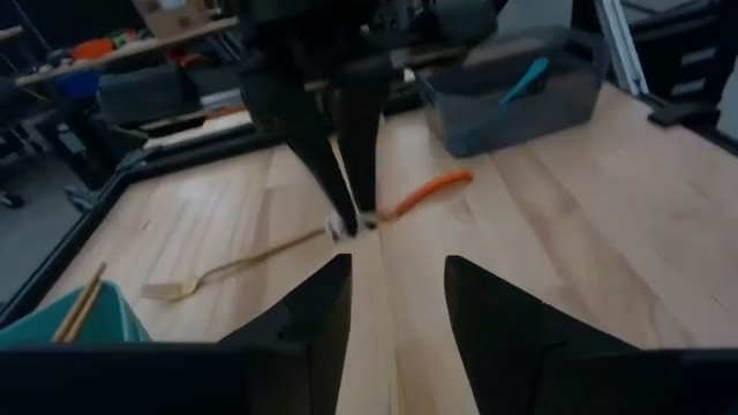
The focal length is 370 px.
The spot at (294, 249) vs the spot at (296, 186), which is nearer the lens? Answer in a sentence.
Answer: The spot at (294, 249) sits closer.
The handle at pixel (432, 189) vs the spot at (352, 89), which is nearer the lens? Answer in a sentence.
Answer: The spot at (352, 89) sits closer.
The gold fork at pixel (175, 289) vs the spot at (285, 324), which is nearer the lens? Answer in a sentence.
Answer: The spot at (285, 324) sits closer.
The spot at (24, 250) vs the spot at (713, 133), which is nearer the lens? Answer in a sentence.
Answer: The spot at (713, 133) sits closer.
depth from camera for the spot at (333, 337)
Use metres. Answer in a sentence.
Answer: The depth is 0.078 m.
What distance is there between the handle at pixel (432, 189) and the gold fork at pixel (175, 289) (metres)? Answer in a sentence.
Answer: It's about 0.283 m.
